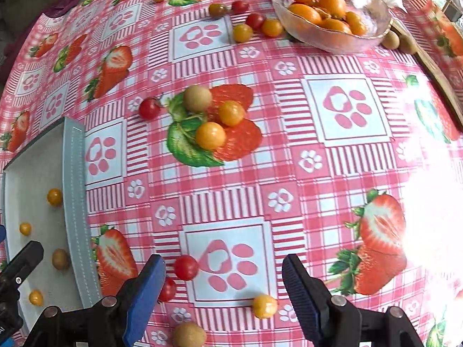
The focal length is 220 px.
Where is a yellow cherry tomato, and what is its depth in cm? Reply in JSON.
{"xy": [231, 111], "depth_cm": 16.1}
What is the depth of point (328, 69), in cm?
16.0
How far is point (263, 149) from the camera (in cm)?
17.0
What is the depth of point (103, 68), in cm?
21.7
